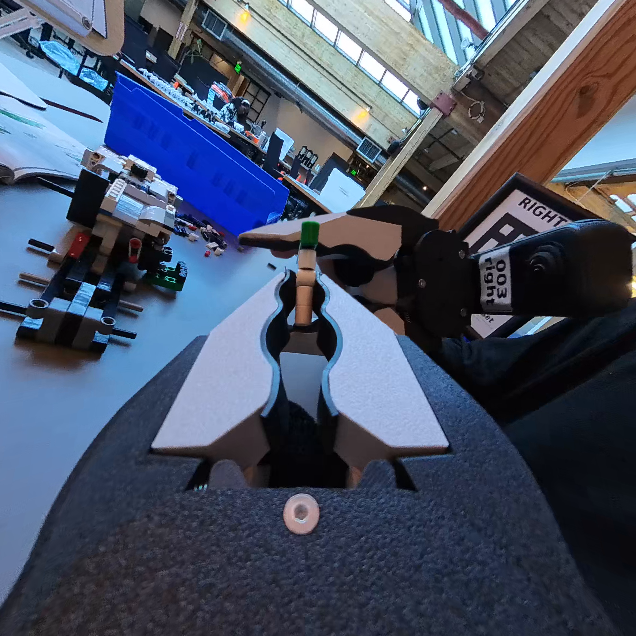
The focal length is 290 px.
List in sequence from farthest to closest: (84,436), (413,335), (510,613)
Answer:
(413,335) > (84,436) > (510,613)

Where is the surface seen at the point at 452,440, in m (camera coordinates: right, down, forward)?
(0.030, 0.027, 0.068)

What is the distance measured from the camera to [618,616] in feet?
0.603

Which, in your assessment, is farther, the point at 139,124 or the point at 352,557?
the point at 139,124

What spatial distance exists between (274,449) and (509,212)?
696mm

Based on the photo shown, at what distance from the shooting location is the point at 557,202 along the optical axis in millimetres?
587

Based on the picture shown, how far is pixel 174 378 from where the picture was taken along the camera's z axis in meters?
0.079

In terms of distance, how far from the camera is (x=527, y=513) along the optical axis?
0.185 feet

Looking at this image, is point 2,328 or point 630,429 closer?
point 2,328

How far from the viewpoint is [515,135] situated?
736 mm

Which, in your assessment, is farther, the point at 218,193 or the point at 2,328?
the point at 218,193

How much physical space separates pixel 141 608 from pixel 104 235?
24.8 centimetres

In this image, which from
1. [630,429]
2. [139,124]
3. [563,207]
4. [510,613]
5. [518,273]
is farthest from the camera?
[563,207]

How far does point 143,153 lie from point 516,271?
1.775ft

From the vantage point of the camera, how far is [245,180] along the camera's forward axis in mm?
459

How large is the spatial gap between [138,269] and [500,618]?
304 millimetres

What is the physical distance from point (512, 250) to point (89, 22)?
1.870 ft

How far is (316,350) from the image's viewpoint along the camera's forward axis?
16.7 cm

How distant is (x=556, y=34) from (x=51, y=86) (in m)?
4.420

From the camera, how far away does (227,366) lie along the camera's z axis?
0.275 feet

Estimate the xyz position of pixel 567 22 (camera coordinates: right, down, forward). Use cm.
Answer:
(232.3, -277.6, 278.1)

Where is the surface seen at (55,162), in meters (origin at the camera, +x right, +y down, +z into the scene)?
(-0.280, -0.165, 0.296)

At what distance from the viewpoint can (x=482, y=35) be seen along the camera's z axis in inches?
141.86
